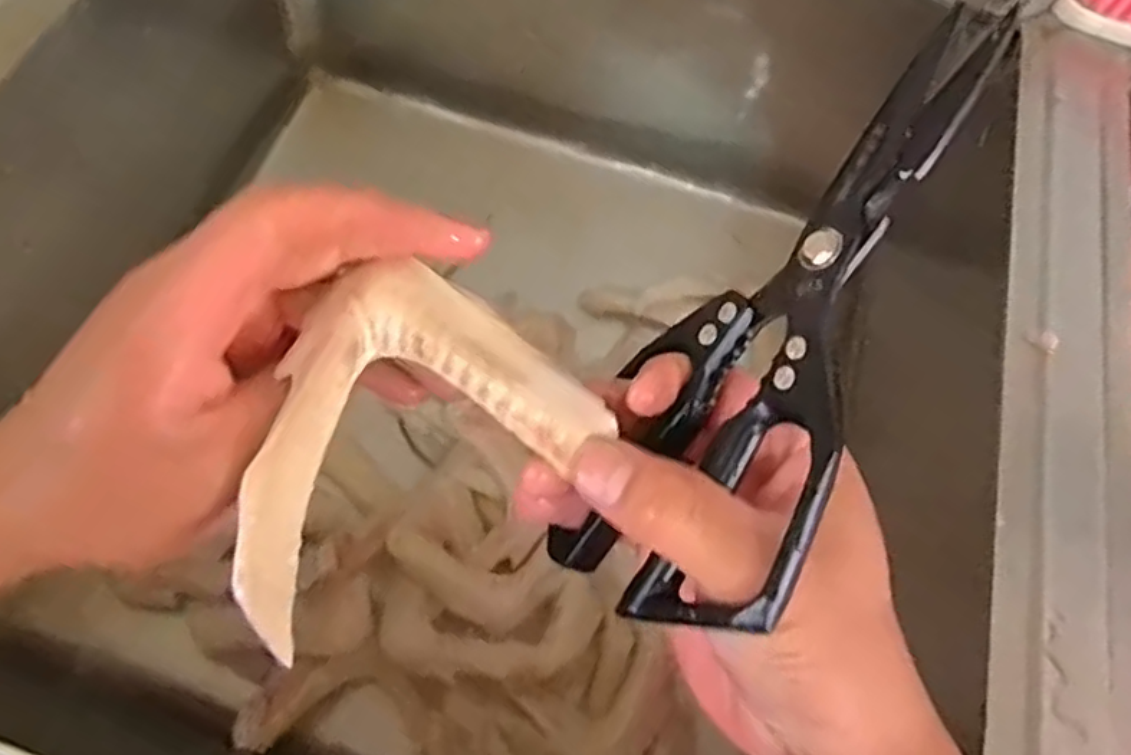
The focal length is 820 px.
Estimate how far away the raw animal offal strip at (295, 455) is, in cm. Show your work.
Endpoints: (245, 621), (582, 384)
Actual size ≈ 12.2 cm
Apparent size = √((582 - 245)² + (621 - 384)²) = 412 px
Depth = focal length × actual size / apparent size = 820 × 12.2 / 412 = 24.3 cm
